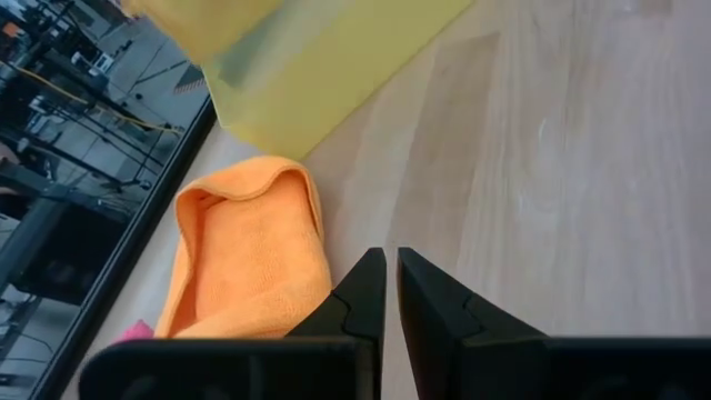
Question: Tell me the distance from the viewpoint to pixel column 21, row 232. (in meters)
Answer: 1.86 m.

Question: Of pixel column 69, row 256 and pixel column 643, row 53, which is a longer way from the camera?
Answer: Pixel column 69, row 256 sits farther back.

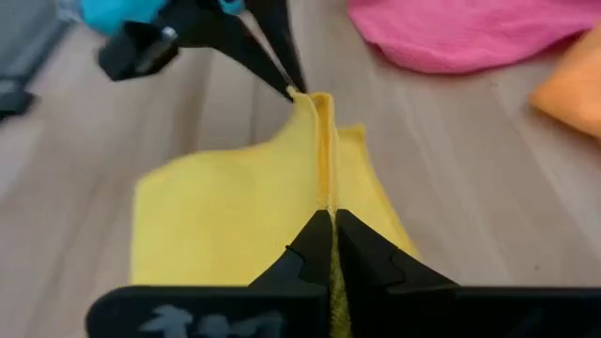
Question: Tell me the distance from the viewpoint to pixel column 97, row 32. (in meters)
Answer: 0.35 m.

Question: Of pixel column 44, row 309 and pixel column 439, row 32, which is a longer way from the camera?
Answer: Pixel column 439, row 32 sits farther back.

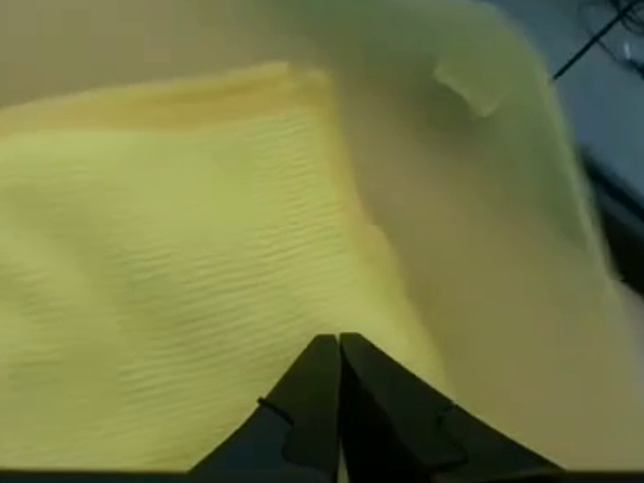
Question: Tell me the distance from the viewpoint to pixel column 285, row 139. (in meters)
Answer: 0.14 m.

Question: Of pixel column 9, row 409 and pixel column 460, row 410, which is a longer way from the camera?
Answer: Pixel column 9, row 409 sits farther back.

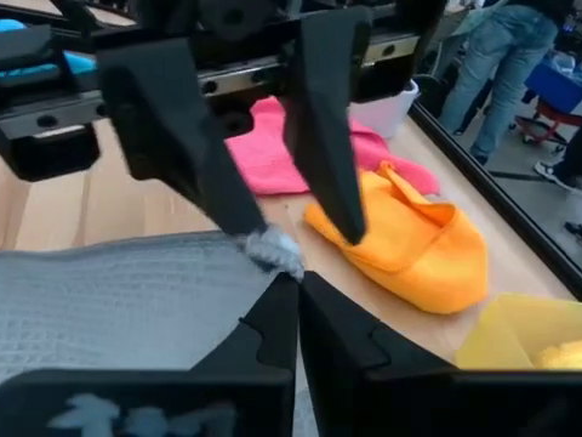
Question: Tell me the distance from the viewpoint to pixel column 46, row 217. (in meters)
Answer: 0.30 m.

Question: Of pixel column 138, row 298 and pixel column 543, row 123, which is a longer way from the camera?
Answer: Pixel column 543, row 123 sits farther back.

